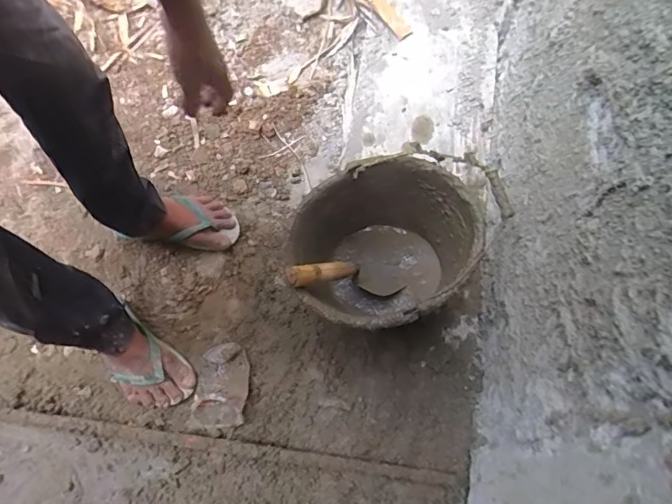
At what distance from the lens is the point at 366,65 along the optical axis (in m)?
1.09

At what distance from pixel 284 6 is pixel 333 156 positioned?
0.47 m

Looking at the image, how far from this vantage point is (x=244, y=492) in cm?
77.5

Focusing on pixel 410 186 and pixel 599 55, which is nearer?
pixel 599 55

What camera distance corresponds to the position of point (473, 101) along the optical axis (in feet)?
3.30

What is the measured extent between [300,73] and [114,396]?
84.4 cm

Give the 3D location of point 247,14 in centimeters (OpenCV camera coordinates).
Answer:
(-23.5, -63.2, 122.5)

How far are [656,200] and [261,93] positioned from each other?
950 mm

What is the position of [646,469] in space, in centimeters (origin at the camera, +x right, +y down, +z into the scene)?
(21.0, 14.7, 31.2)

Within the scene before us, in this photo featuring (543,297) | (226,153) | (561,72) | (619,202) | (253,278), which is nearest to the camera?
(619,202)

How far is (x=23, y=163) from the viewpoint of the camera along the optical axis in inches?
42.57

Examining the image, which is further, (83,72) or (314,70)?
(314,70)

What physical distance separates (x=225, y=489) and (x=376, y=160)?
0.60m

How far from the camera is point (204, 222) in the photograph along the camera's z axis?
970 mm

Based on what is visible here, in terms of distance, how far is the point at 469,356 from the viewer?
0.83m

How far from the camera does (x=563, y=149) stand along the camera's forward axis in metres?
0.59

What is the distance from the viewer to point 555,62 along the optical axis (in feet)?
2.19

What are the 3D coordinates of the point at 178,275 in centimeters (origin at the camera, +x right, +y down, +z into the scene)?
(-33.8, 5.0, 99.2)

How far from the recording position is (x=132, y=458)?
0.81 meters

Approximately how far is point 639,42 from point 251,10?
3.407 ft

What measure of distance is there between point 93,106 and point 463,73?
780 millimetres

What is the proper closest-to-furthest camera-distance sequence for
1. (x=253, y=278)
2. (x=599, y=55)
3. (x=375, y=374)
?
(x=599, y=55) < (x=375, y=374) < (x=253, y=278)
